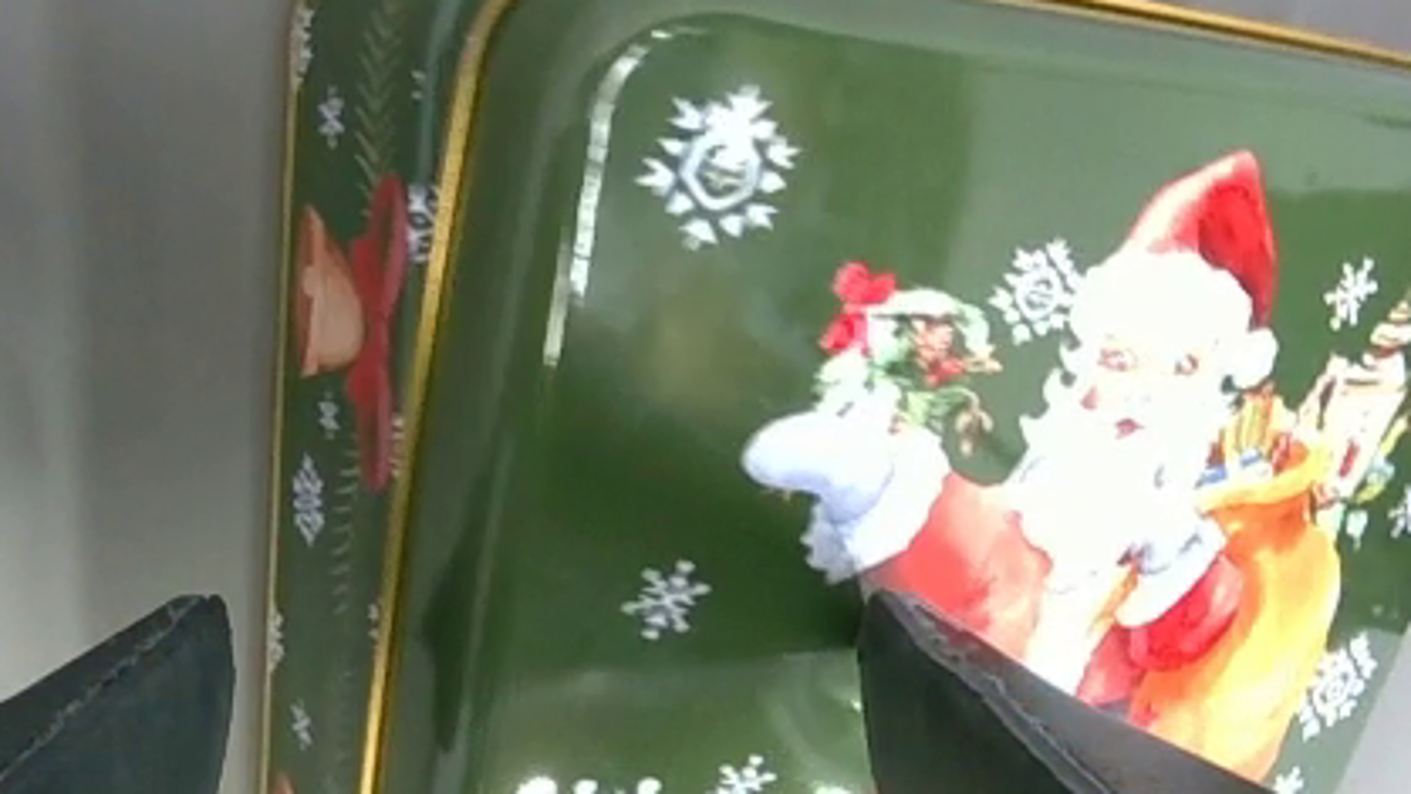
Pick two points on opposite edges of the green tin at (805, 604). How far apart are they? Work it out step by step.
Actual size ≈ 17.4 cm
Edge pixels: (270, 583), (1403, 628)
Size in the image = √((1403 − 270)² + (628 − 583)²) = 1134 px
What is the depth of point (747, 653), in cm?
14.6
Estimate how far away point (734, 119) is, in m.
0.120
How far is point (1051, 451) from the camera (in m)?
0.156
